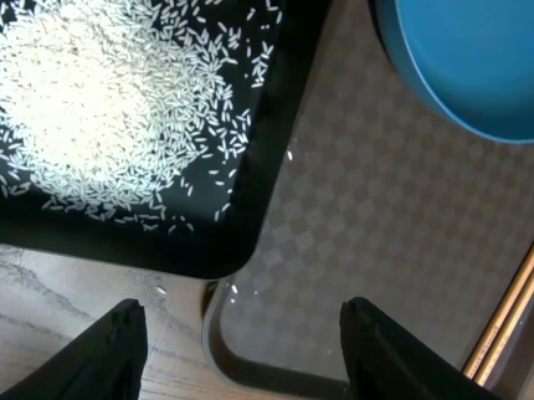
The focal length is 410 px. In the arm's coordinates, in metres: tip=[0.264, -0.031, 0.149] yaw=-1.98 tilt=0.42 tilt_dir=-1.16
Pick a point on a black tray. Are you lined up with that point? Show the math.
Black tray: pixel (208, 252)
Where the gripper would land: (162, 193)
Gap right in the picture ≈ 0.027 m
Gap up in the picture ≈ -0.036 m
Picture right, in the arm's axes = (cos(yaw), sin(yaw)) = (cos(-1.98), sin(-1.98)) = (-0.398, -0.917)
Picture up, in the arm's axes = (-sin(yaw), cos(yaw)) = (0.917, -0.398)
Move = gap right × picture right + gap up × picture up = 0.027 × (-0.398, -0.917) + (-0.036) × (0.917, -0.398) = (-0.044, -0.010) m
Goal = tip + move = (0.264, -0.031) + (-0.044, -0.010) = (0.220, -0.041) m
Distance to move = √((-0.044)² + (-0.010)²) = 0.045 m
Lined up (within 0.02 m)? 0.045 ≥ 0.02, so no
